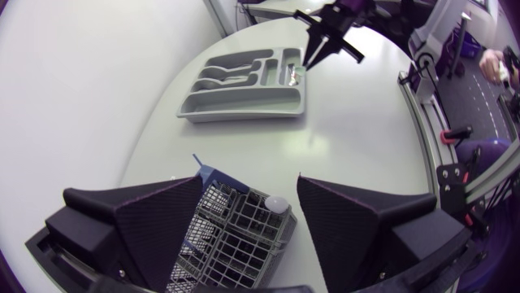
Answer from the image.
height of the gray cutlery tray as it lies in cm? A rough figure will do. 6 centimetres.
